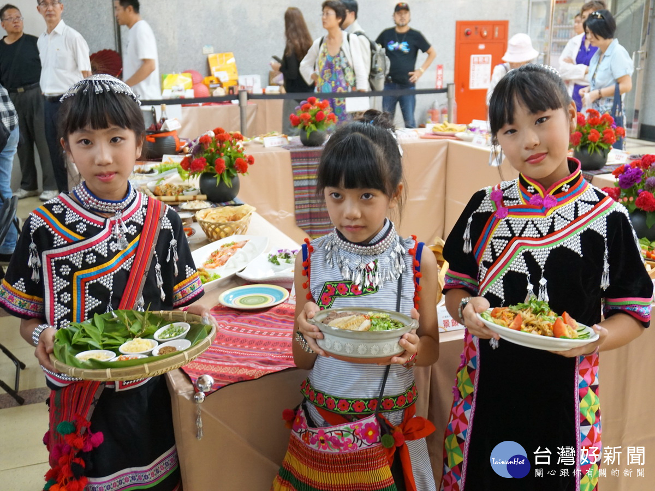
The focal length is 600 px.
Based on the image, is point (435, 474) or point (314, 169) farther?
point (314, 169)

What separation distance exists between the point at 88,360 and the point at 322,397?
0.48m

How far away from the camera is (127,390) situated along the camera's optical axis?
131 centimetres

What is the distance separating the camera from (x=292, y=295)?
187 centimetres

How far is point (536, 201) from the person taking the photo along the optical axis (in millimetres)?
1238

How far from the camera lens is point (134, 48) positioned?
517 centimetres

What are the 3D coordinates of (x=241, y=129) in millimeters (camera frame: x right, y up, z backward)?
(-688, 933, -4809)

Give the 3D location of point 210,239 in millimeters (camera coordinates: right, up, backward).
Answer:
(-486, 24, -2502)

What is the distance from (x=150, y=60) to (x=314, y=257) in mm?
4446

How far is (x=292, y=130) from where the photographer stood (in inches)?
203

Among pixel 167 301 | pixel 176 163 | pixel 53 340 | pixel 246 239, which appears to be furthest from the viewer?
pixel 176 163

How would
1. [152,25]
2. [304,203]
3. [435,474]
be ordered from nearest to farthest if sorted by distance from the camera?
[435,474] < [304,203] < [152,25]

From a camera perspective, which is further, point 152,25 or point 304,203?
point 152,25

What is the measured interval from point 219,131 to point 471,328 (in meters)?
2.16

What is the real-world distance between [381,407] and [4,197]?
406 centimetres

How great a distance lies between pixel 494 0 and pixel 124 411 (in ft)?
29.9

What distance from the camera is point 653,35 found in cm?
880

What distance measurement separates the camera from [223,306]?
1.83 meters

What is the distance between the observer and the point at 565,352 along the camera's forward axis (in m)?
1.05

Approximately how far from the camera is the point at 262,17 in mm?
8211

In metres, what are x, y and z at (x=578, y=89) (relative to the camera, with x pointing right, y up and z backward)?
(2.26, 1.41, -5.41)

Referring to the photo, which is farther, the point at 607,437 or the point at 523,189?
the point at 607,437

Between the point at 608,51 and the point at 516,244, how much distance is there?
4068 millimetres
